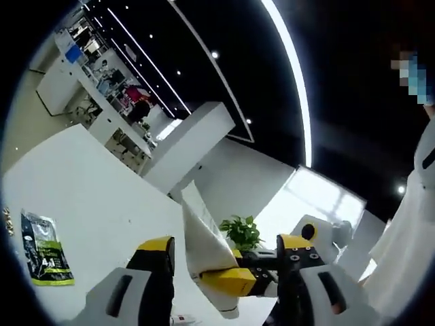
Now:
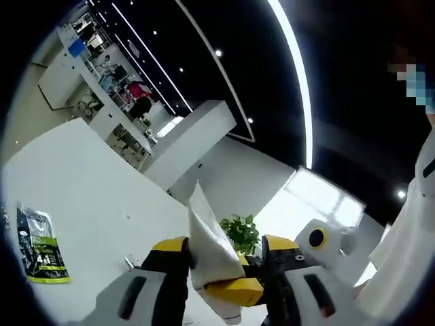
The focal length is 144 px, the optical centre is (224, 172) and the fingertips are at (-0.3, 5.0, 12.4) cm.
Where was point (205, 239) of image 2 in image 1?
[197, 230]
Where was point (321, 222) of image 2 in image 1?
[314, 219]
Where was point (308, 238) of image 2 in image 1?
[301, 233]
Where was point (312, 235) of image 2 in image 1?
[304, 229]
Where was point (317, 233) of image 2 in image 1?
[308, 227]
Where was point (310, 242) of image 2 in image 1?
[302, 236]
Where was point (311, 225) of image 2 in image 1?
[304, 220]
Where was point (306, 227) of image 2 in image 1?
[299, 223]
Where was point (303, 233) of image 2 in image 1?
[297, 228]
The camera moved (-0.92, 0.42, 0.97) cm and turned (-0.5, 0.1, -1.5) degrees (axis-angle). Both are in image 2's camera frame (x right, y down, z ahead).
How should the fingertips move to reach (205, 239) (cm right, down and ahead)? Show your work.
In image 1: (197, 230)
Lens distortion: too large to triangulate
Depth by eye ≈ 8.4 cm
Right of the camera ≈ -1.2 cm
Down from the camera ≈ 4.3 cm
Offset = (right, down, depth) − fingertips = (-1.2, 4.3, 8.4) − (-0.3, 5.0, 12.4) = (-0.9, -0.7, -4.0) cm
Between the fingers? maybe
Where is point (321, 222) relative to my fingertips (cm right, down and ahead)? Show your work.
In image 1: (314, 219)
Lens distortion: too large to triangulate
Depth by eye ≈ 14.5 cm
Right of the camera ≈ 12.5 cm
Down from the camera ≈ 6.4 cm
Offset = (right, down, depth) − fingertips = (12.5, 6.4, 14.5) − (-0.3, 5.0, 12.4) = (12.8, 1.4, 2.1) cm
Between the fingers? no
